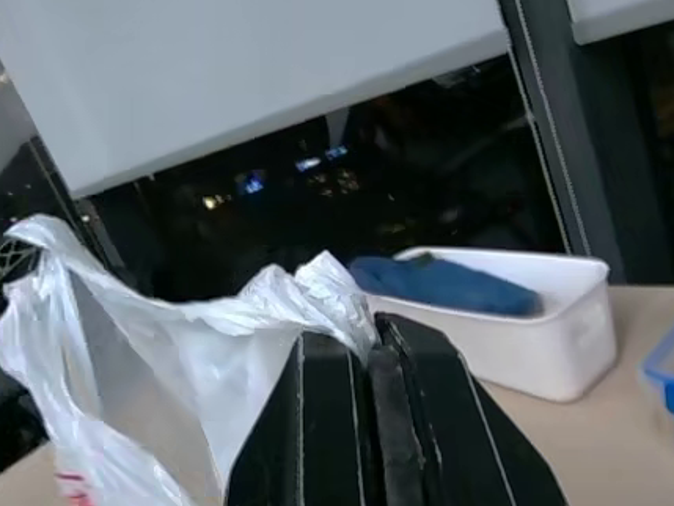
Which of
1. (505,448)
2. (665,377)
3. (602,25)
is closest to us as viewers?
(505,448)

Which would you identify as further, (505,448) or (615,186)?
(615,186)

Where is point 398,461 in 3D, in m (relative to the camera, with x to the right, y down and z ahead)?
(0.006, 0.022, 0.066)

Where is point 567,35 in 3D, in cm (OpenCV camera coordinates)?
(27.6, -26.1, 76.4)

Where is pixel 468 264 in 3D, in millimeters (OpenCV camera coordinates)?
(133, 12, 637)

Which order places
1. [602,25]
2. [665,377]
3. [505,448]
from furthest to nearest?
[602,25]
[665,377]
[505,448]

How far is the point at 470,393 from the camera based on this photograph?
73mm

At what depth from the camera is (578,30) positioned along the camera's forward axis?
0.762 metres

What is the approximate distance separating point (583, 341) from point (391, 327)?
43.1 cm

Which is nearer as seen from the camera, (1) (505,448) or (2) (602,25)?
(1) (505,448)

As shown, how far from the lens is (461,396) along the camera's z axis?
72 millimetres

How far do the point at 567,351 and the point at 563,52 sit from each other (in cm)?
44.2

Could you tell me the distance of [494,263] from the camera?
611 millimetres

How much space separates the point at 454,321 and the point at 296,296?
437mm

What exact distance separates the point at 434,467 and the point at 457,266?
569 mm

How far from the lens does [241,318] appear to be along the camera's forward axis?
0.116 meters

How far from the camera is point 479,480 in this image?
63mm

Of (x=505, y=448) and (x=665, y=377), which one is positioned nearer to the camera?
(x=505, y=448)

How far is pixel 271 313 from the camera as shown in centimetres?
10.8

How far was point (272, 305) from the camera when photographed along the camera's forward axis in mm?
107

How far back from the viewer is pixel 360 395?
7.4 cm

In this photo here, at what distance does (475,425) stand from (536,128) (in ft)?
2.690
